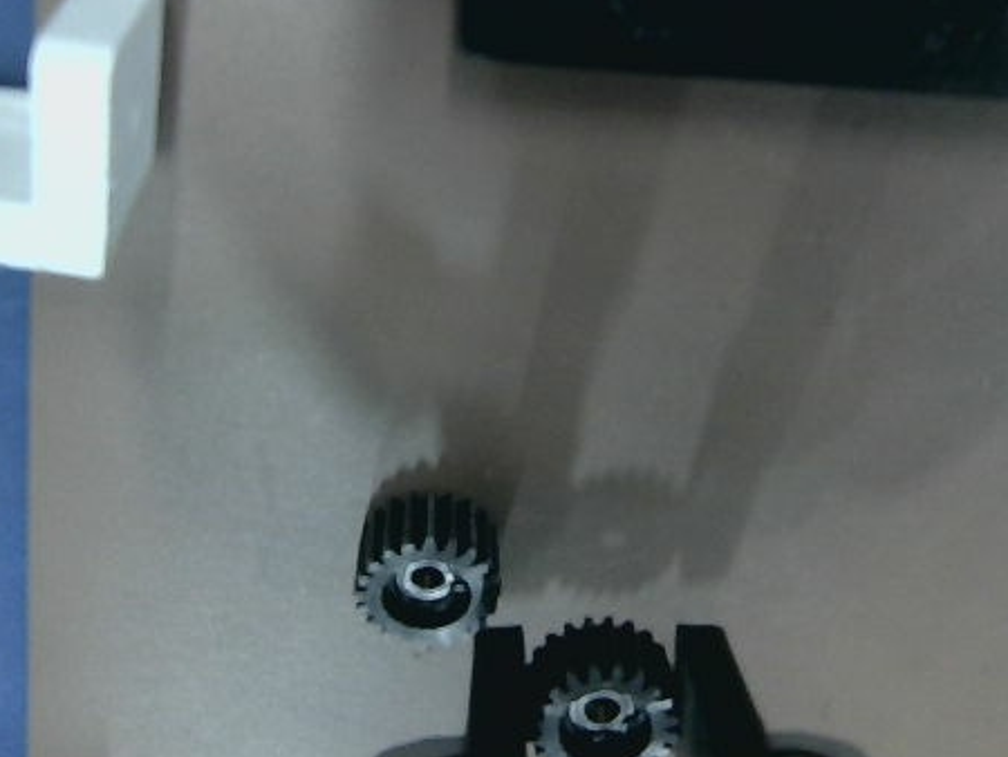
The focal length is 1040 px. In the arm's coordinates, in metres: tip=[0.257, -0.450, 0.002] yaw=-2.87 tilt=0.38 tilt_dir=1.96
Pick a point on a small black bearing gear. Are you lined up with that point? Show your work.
Small black bearing gear: at (601, 708)
Where the gripper would land: (599, 690)
Offset right in the image ≈ -0.001 m
Offset up in the image ≈ 0.005 m
Image right, in the arm's axes = (cos(yaw), sin(yaw)) = (cos(-2.87), sin(-2.87)) = (-0.963, -0.268)
Image up, in the arm's axes = (-sin(yaw), cos(yaw)) = (0.268, -0.963)
Move = offset right × image right + offset up × image up = -0.001 × (-0.963, -0.268) + 0.005 × (0.268, -0.963) = (0.002, -0.005) m
Goal = tip + move = (0.257, -0.450) + (0.002, -0.005) = (0.259, -0.455) m
Distance to move = √(0.002² + (-0.005)²) = 0.005 m
Lined up (within 0.02 m)? 0.005 < 0.02, so yes
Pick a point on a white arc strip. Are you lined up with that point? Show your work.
White arc strip: at (88, 113)
Where the gripper would land: (599, 690)
Offset right in the image ≈ -0.049 m
Offset up in the image ≈ 0.099 m
Image right, in the arm's axes = (cos(yaw), sin(yaw)) = (cos(-2.87), sin(-2.87)) = (-0.963, -0.268)
Image up, in the arm's axes = (-sin(yaw), cos(yaw)) = (0.268, -0.963)
Move = offset right × image right + offset up × image up = -0.049 × (-0.963, -0.268) + 0.099 × (0.268, -0.963) = (0.074, -0.082) m
Goal = tip + move = (0.257, -0.450) + (0.074, -0.082) = (0.331, -0.532) m
Distance to move = √(0.074² + (-0.082)²) = 0.110 m
Lined up (within 0.02 m)? 0.110 ≥ 0.02, so no
